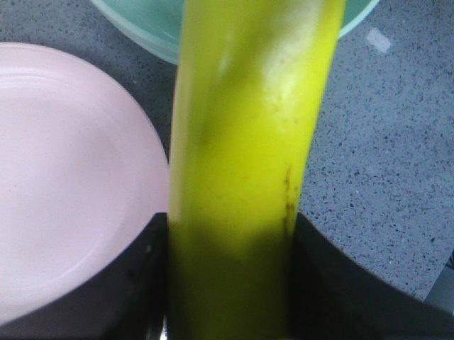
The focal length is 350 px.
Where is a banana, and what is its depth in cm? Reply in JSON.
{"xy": [256, 58], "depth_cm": 8.4}
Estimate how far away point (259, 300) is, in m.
0.094
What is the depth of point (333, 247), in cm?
8.9
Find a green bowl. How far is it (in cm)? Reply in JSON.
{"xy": [154, 37], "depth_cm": 16.9}
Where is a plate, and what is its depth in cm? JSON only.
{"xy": [84, 169], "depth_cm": 24.1}
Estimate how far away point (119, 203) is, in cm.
24.2
